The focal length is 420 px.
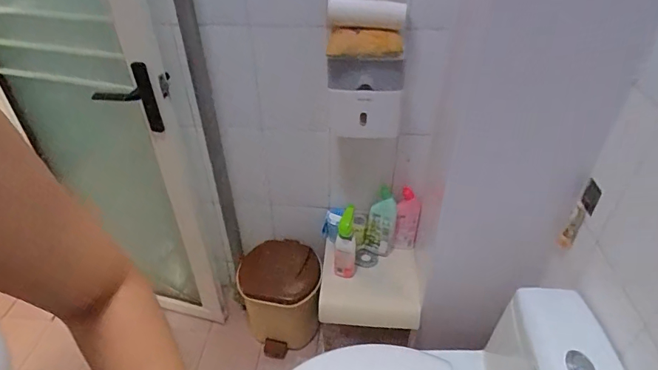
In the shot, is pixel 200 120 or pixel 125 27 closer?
pixel 125 27

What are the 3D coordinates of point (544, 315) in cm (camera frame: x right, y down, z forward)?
(48.9, 29.6, 95.6)

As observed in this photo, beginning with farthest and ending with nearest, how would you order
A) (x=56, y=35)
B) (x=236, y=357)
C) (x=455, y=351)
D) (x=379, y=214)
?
(x=236, y=357)
(x=379, y=214)
(x=455, y=351)
(x=56, y=35)

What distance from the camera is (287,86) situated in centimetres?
109.9

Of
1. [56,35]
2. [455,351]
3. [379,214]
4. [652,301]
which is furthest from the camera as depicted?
[379,214]

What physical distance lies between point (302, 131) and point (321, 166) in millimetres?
130

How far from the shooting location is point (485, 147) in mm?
1050

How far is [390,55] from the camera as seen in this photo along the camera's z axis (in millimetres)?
927

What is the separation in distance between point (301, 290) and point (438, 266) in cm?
44.3

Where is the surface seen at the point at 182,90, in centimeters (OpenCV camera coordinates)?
(-38.5, -24.7, 110.5)

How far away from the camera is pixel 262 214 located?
4.516 ft

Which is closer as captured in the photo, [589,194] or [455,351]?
[589,194]

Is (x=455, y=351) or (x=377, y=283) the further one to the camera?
(x=377, y=283)

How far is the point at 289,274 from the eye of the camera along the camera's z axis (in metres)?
1.392

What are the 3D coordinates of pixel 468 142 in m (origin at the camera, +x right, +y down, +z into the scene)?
(0.352, -0.107, 1.063)

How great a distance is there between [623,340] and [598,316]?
2.23 inches

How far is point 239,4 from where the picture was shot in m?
0.993

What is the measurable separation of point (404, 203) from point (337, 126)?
0.351 meters

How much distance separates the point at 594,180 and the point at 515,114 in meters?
0.214

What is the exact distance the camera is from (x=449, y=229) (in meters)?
1.305

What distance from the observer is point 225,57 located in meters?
1.088

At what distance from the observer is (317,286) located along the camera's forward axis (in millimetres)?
1342

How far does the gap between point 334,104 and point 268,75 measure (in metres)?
0.192
